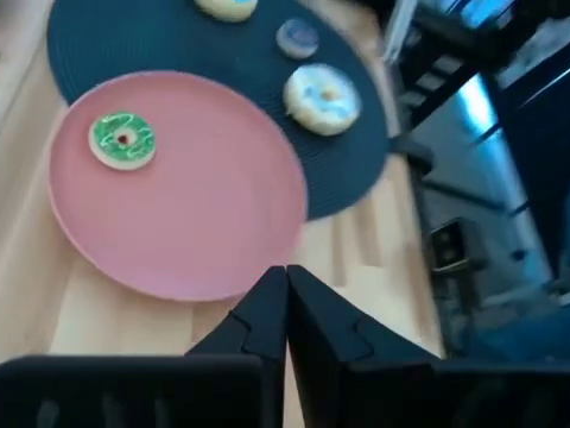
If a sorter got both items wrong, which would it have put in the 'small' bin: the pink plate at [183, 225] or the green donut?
the pink plate
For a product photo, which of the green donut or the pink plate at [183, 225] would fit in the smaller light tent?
the green donut
